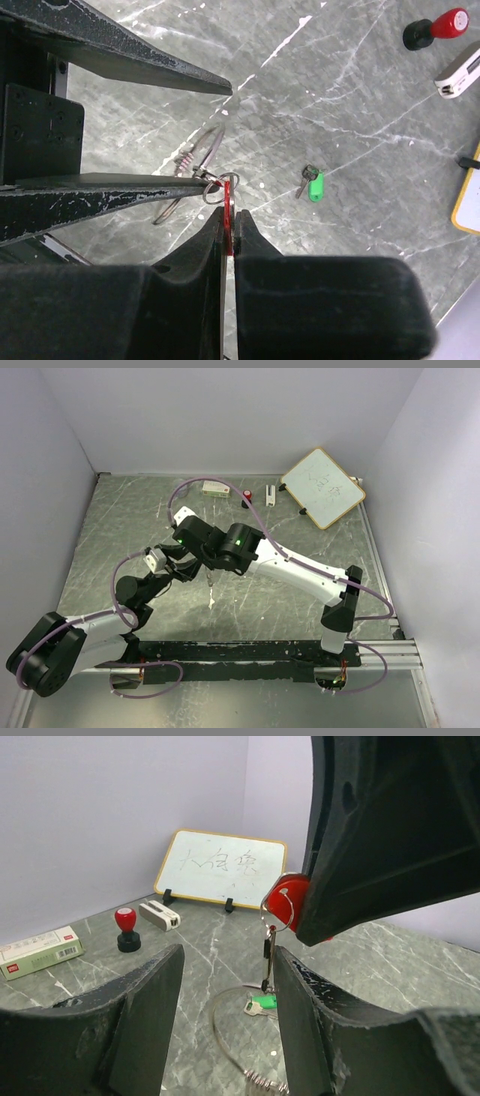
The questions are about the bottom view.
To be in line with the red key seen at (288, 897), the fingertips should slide 20 mm right.
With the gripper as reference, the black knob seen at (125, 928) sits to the left.
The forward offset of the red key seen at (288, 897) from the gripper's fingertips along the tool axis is 9 mm.
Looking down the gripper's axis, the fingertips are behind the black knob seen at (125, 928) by 231 mm.
